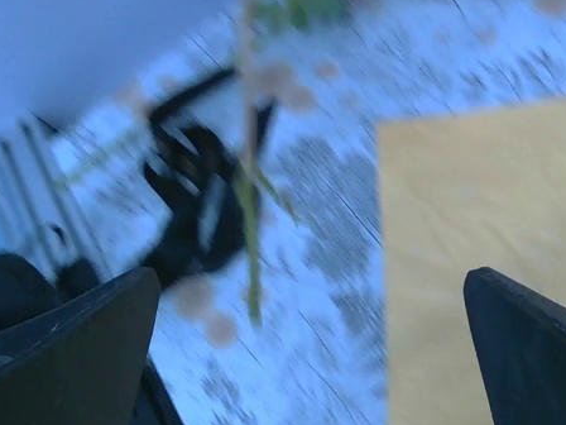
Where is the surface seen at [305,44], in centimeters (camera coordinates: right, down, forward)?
(2.2, -16.4, 53.5)

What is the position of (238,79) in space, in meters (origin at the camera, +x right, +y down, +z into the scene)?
(-0.044, -0.132, 0.546)

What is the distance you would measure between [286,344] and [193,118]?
0.247 m

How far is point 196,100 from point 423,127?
231mm

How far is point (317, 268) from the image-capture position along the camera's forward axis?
43.5 cm

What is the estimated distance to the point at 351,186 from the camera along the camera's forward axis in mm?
454

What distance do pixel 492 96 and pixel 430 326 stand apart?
0.199 meters

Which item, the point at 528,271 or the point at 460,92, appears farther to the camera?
the point at 460,92

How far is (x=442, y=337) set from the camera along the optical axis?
1.247 feet

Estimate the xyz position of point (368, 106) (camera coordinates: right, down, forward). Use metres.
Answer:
(0.076, -0.093, 0.480)

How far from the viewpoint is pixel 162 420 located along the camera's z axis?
0.427m

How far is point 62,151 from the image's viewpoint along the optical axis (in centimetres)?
58.8

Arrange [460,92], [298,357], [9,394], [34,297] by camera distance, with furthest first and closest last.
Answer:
[460,92]
[298,357]
[34,297]
[9,394]

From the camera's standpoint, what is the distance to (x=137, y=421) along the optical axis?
0.429m

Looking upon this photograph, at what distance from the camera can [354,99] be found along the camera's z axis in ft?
1.605

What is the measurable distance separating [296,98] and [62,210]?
0.841 ft

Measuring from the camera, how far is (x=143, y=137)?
0.557 m

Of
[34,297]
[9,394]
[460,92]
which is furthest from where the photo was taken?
[460,92]

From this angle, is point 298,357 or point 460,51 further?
point 460,51

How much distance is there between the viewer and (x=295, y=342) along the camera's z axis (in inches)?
16.43

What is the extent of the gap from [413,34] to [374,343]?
0.927 ft

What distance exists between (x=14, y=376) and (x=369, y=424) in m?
0.332

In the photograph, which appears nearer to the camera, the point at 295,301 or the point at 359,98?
the point at 295,301
